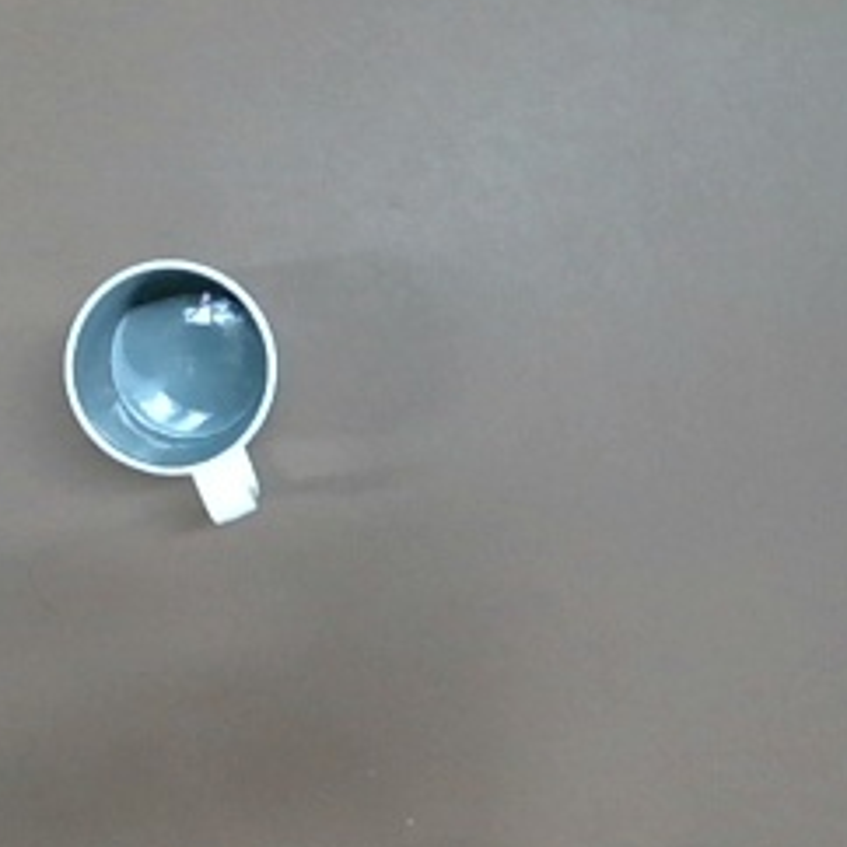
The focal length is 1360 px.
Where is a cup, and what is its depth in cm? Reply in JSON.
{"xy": [166, 362], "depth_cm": 60.2}
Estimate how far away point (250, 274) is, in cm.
61.4
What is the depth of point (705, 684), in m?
0.636
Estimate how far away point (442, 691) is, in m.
0.639
